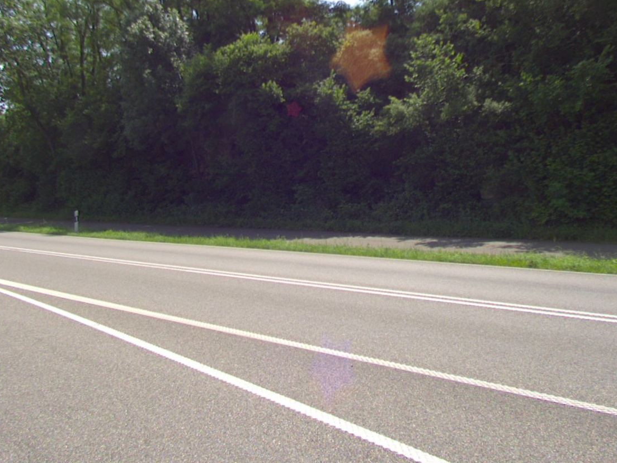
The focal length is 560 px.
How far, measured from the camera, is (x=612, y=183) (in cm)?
1715

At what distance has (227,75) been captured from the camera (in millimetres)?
24654

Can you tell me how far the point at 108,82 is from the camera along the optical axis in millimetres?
39781

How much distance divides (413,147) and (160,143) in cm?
1615

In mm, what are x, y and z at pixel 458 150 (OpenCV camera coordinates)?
(5452, -2870, 20528)

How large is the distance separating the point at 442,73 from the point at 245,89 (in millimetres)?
8845

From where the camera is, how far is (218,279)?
10.2 m

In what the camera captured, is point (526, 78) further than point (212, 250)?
Yes

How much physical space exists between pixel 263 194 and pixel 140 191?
10816mm

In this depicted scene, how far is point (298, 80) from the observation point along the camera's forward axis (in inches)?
994

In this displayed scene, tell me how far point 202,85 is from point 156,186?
9337 mm

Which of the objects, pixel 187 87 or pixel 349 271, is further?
pixel 187 87

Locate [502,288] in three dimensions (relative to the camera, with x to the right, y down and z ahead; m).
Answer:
(2.91, 0.82, 8.68)

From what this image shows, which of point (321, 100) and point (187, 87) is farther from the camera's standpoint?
point (187, 87)

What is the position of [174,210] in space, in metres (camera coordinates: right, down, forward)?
(-7.73, -1.17, 31.73)

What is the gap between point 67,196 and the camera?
4008cm

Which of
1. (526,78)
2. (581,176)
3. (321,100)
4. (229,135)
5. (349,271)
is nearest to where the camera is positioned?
(349,271)

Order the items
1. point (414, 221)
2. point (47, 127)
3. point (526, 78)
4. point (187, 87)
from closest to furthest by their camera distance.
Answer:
1. point (526, 78)
2. point (414, 221)
3. point (187, 87)
4. point (47, 127)

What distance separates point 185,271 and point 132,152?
24.3 meters

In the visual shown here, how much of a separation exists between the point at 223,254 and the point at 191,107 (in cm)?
1318

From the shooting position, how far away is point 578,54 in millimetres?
19592

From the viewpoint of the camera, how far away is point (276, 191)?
2631cm

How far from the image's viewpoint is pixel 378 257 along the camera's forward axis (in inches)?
517
